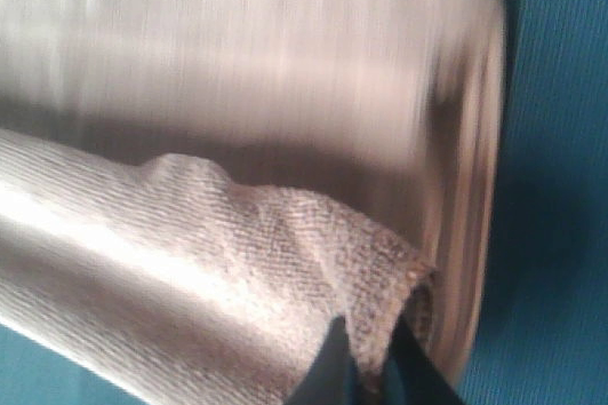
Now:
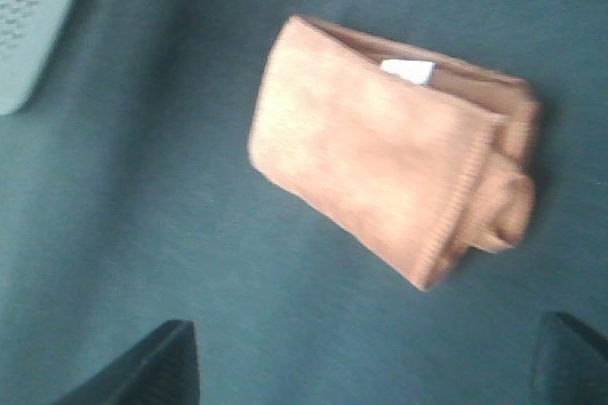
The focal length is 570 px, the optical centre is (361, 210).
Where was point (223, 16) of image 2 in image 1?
out of view
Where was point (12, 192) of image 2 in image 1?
out of view
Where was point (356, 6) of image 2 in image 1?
out of view
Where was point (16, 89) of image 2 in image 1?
out of view
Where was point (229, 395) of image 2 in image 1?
out of view
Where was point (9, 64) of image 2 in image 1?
out of view
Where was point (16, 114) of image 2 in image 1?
out of view
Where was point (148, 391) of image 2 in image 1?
on the gripper
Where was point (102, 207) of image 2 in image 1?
out of view
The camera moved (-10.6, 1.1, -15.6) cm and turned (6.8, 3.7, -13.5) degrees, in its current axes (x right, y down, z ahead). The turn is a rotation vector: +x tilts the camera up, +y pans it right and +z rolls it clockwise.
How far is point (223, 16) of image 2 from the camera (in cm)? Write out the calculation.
In image 1: out of view, so can't triangulate
Depth by eye ≈ 40.9 cm
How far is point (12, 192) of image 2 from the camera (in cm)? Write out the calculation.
In image 1: out of view, so can't triangulate
Depth by eye ≈ 50.1 cm
